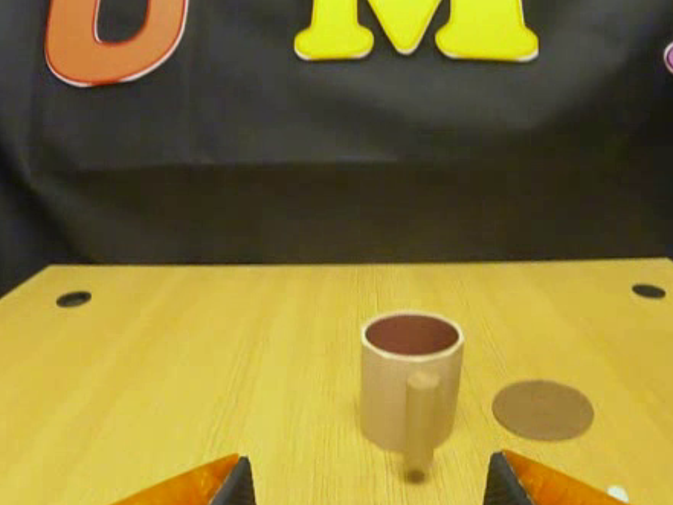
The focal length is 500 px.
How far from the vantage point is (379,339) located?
1.107 feet

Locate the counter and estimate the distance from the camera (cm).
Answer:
[80,394], 37.1 cm

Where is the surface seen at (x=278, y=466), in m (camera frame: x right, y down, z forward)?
(-0.042, 0.164, 0.302)

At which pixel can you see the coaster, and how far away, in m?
[544,409], 0.343 m

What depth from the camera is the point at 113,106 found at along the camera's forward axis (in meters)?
0.624

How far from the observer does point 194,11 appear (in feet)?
1.884

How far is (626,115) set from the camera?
60.3 centimetres

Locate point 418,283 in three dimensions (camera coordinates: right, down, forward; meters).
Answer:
(0.102, 0.043, 0.599)

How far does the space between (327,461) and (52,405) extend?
0.244m

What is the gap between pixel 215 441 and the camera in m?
0.326

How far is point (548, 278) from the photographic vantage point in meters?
0.603

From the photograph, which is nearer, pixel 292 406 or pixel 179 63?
pixel 292 406

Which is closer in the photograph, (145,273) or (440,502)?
(440,502)

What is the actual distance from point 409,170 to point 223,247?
0.295 metres

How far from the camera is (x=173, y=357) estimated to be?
0.437 metres

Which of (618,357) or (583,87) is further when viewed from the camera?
(583,87)

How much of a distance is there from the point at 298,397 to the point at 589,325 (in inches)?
12.70

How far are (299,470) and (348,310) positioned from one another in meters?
0.252

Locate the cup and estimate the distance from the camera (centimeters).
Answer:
(411, 379), 28.1 centimeters

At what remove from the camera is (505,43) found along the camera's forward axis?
1.912ft
